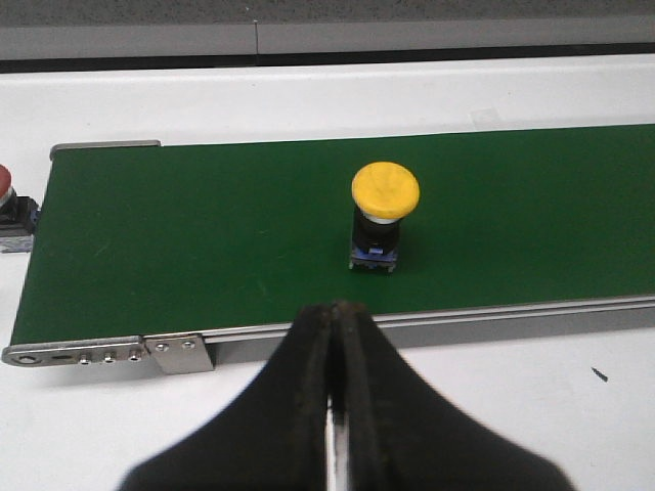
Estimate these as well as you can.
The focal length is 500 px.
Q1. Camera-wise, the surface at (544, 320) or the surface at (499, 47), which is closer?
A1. The surface at (544, 320)

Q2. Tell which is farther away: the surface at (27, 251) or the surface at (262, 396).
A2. The surface at (27, 251)

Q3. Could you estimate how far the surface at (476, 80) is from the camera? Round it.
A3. Roughly 54 centimeters

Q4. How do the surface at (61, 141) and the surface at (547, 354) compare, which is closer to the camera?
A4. The surface at (547, 354)

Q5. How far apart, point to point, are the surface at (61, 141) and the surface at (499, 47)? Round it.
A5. Roughly 46 centimeters

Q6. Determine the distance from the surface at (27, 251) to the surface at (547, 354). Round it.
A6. Roughly 41 centimeters

